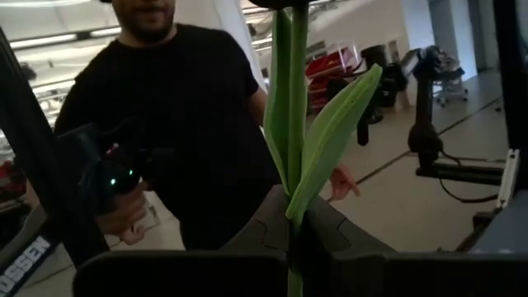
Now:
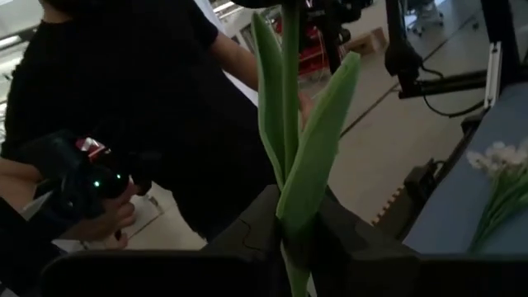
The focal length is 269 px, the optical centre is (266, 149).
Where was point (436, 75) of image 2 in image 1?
[455, 161]
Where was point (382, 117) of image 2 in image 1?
[393, 178]
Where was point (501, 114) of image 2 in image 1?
[512, 218]
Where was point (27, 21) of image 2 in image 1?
[87, 24]
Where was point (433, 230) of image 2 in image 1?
out of view
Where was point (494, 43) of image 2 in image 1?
[513, 149]
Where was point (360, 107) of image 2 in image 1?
[374, 164]
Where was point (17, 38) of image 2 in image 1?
[74, 36]
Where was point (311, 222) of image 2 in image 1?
on the gripper
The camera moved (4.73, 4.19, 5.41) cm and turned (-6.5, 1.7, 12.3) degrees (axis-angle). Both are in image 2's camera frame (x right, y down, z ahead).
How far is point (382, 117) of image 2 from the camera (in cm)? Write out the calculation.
Match in image 1: (393, 178)
Lens distortion: small
With the camera's turn undone = (393, 178) rotated by (6.5, -1.7, -12.3) degrees = (383, 121)
Shift in y = 121 − 117 = 4 px, too small to triangulate
Estimated depth ≈ 278.5 cm
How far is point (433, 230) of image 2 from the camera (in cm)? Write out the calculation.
Match in image 1: out of view, so can't triangulate
Estimated depth ≈ 40.7 cm
